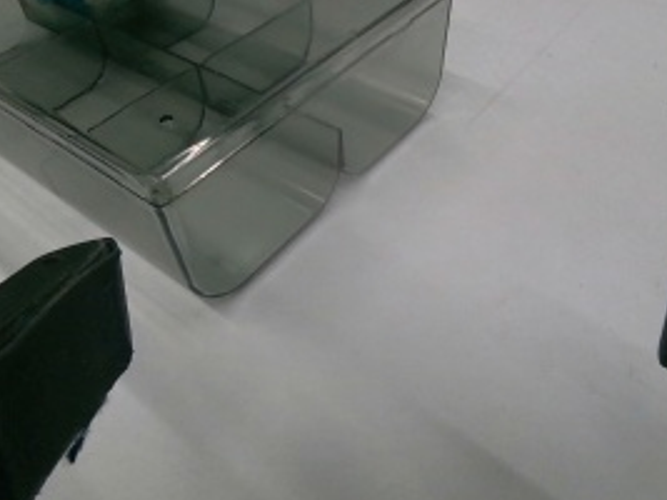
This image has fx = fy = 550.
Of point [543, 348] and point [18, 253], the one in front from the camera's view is point [543, 348].
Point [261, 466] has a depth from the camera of 122 millimetres.
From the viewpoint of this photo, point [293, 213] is 161 millimetres away.
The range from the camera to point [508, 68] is 221 millimetres.
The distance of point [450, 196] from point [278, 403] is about 86 millimetres.
